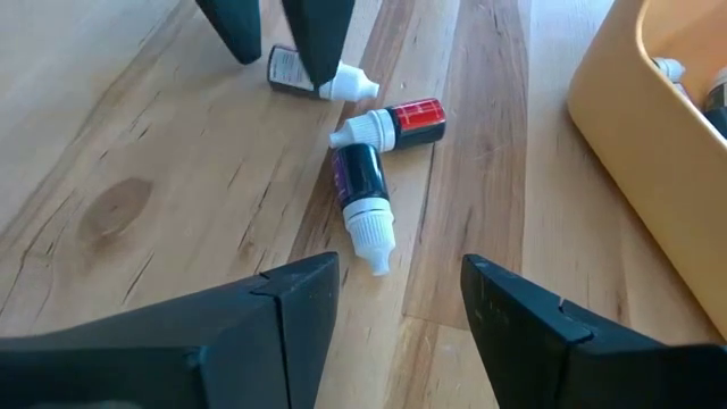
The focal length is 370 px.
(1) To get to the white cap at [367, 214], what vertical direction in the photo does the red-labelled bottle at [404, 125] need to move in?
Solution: down
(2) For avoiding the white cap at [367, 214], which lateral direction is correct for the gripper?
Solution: right
